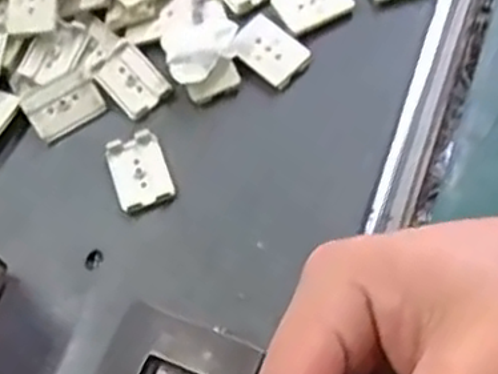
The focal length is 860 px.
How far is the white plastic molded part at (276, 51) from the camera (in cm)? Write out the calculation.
Edges: (241, 27), (298, 73)
Real size: about 3.7 cm
Size in the image = sqrt((298 - 241)^2 + (73 - 27)^2) = 73 px
Distance from the camera = focal length * real size / size in the image = 860 * 3.7 / 73 = 43.6 cm
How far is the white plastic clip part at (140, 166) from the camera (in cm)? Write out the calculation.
Edges: (119, 138), (144, 210)
Real size: about 3.8 cm
Size in the image = sqrt((144 - 119)^2 + (210 - 138)^2) = 76 px
Distance from the camera = focal length * real size / size in the image = 860 * 3.8 / 76 = 43.0 cm
